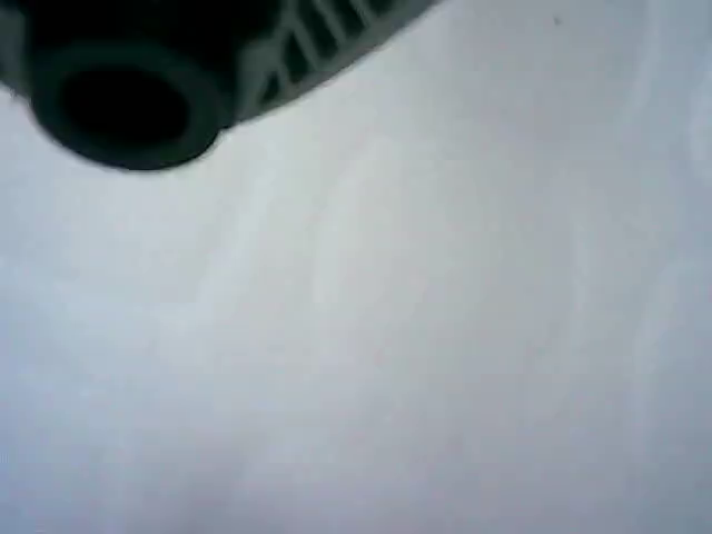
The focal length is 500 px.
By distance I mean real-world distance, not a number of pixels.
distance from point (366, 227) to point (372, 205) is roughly 1.0 centimetres
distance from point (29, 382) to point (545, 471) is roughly 26.3 centimetres
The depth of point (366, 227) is 22.5 centimetres.
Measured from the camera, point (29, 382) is 25.0 centimetres away.
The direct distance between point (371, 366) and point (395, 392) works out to 1.9 centimetres.
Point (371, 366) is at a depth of 24.5 centimetres.
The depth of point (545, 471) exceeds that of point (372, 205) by 3.9 centimetres.
